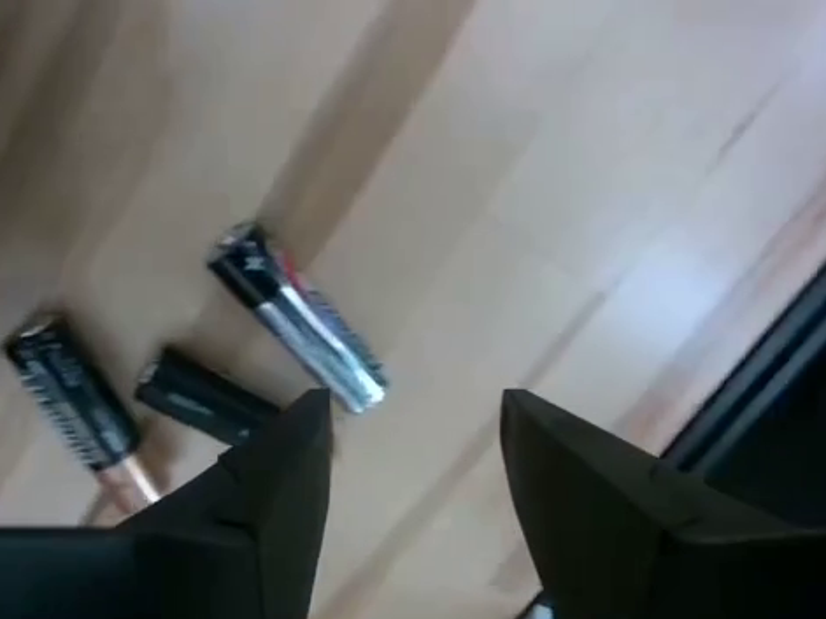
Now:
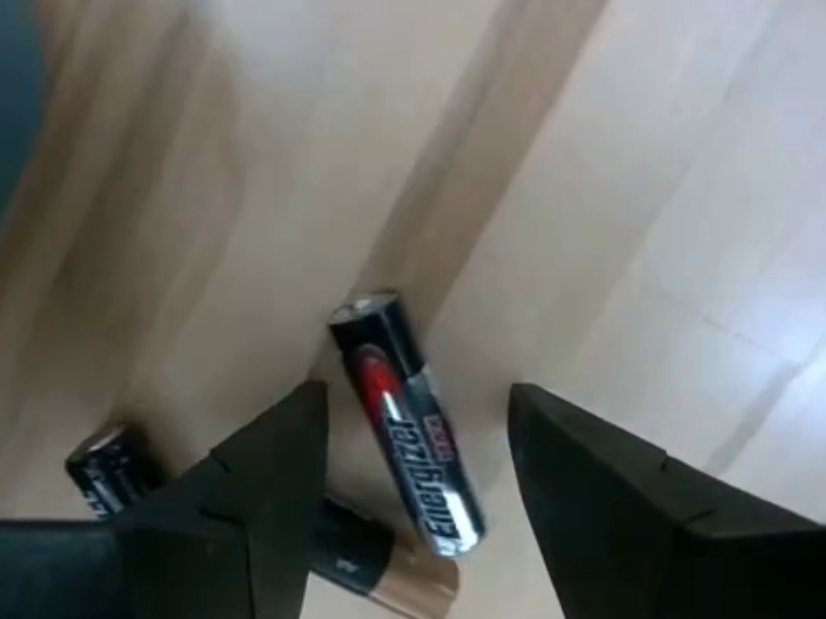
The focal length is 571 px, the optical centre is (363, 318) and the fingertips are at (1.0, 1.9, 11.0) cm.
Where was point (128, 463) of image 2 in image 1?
[62, 348]
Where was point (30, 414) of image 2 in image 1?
out of view
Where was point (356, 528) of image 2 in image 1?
[262, 410]
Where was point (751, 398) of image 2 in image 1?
[565, 322]
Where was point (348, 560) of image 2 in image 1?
[249, 431]
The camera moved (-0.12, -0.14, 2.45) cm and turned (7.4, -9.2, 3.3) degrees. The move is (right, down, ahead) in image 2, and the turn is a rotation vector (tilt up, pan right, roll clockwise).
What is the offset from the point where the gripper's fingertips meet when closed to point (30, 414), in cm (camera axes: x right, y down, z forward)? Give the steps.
Same point in image 1: out of view, so can't triangulate
Estimated depth ~ 11.1 cm
Right of the camera = (x - centre x) * depth / focal length = (30 - 363) * 11.1 / 571 = -6.5 cm
Down from the camera = (y - centre y) * depth / focal length = (414 - 318) * 11.1 / 571 = 1.9 cm
Offset = (right, down, depth) - fingertips = (-6.5, 1.9, 11.1) - (1.0, 1.9, 11.0) = (-7.5, 0.0, 0.1) cm
Would closing now pinch that exact spot? no
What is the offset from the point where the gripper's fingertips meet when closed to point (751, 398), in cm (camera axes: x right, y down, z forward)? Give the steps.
Same point in image 1: (565, 322)
Lens distortion: small
With the camera's turn undone = (565, 322) rotated by (-7.4, 9.2, -3.3) degrees = (680, 384)
Shift in x = 680 - 751 = -71 px
Pixels from centre = 680 - 363 = 317 px
Depth = (focal length * move right - pixels from centre * move ahead) / shift = (571 * (-0.12) - 317 * 2.45) / (-71) = (-68.52 - 776.65) / (-71) = -845.17 / (-71) = 11.9 cm
Right of the camera = (x - centre x) * depth / focal length = (751 - 363) * 11.9 / 571 = 8.1 cm
Down from the camera = (y - centre y) * depth / focal length = (398 - 318) * 11.9 / 571 = 1.7 cm
Offset = (right, down, depth) - fingertips = (8.1, 1.7, 11.9) - (1.0, 1.9, 11.0) = (7.1, -0.2, 0.9) cm
Would closing now pinch that exact spot? no
